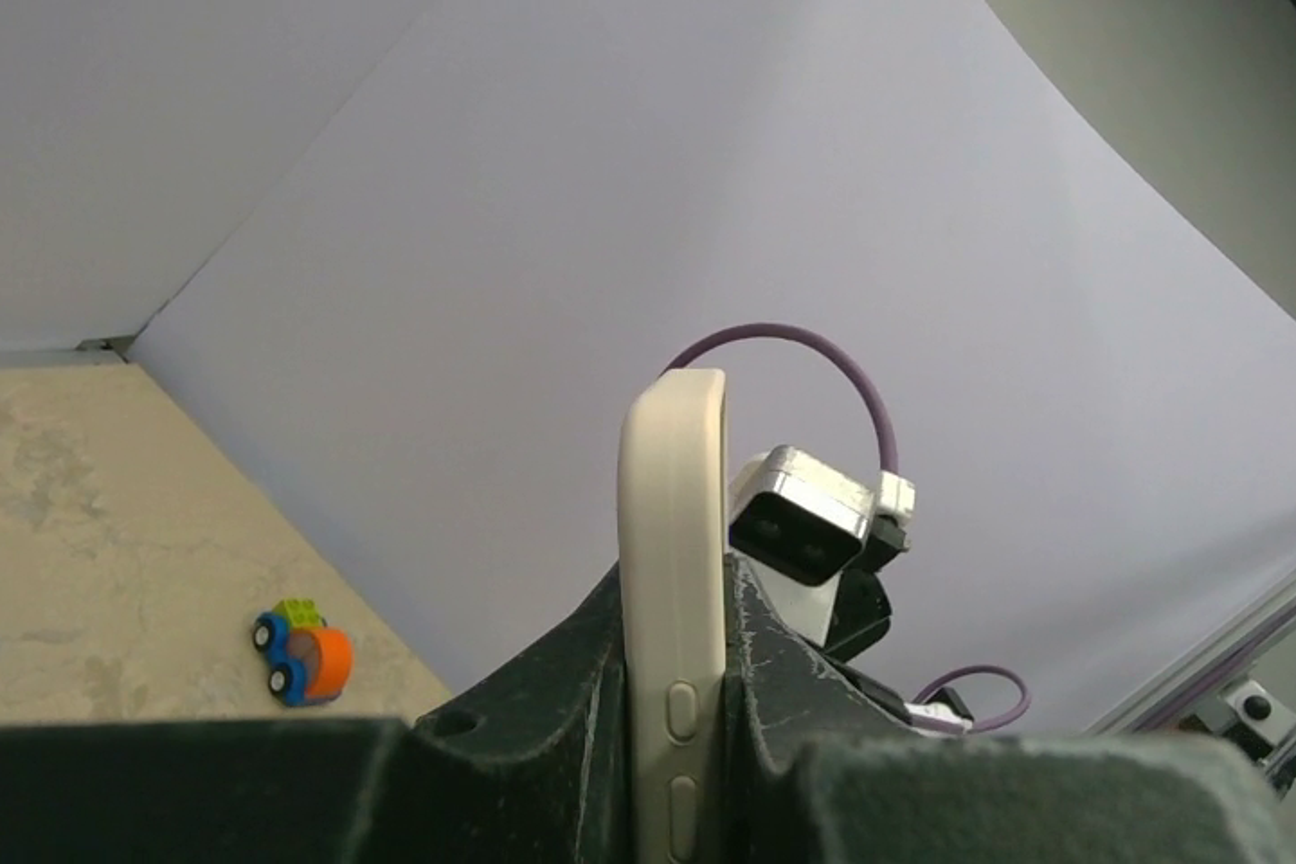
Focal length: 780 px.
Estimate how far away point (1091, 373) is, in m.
0.789
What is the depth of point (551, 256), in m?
0.821
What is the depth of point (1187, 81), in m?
1.982
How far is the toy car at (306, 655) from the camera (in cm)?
71.6
